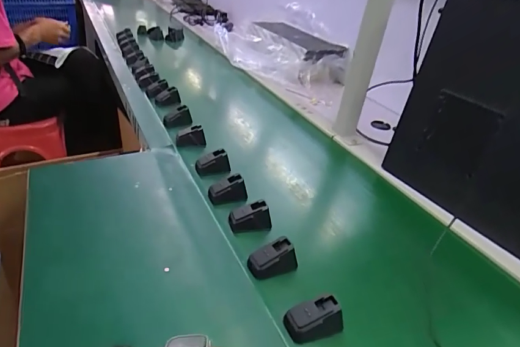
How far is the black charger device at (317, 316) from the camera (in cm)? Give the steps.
Edge pixels: (284, 326), (341, 309)
Physical span ≈ 7.4 cm
Span in pixels = √((341 - 284)² + (326 - 309)²) = 59 px
Focal length ≈ 380 px
Distance = focal length × physical span / span in pixels = 380 × 7.4 / 59 = 47.7 cm
